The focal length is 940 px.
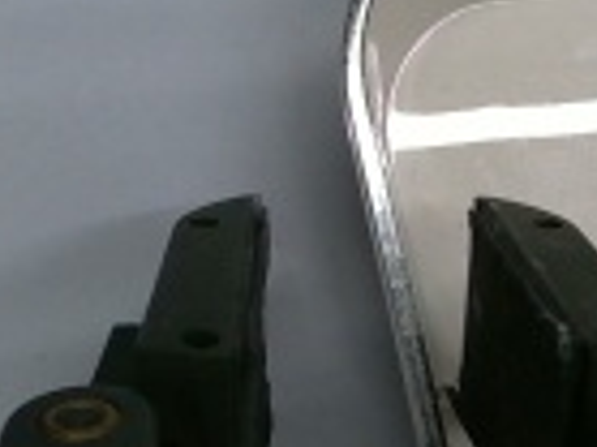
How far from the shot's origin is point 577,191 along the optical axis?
119 millimetres

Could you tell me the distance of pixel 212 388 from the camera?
0.074m

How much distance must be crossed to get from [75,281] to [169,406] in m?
0.041

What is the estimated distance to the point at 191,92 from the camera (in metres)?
0.121

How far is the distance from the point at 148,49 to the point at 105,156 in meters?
0.016

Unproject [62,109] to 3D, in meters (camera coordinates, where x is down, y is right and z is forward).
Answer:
(-0.014, -0.029, 0.117)

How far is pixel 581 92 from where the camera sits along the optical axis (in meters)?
0.127

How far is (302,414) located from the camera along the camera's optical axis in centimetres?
10.9

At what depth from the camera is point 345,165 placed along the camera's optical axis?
0.396 feet

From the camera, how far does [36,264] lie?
0.363 ft

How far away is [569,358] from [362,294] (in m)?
0.044

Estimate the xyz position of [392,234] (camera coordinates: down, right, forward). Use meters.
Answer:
(0.001, 0.009, 0.091)

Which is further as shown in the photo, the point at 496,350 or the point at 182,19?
the point at 182,19

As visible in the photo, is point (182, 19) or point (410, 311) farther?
point (182, 19)

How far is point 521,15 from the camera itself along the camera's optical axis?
0.409ft

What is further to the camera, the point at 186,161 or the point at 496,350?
the point at 186,161

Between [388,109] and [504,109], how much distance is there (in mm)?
15
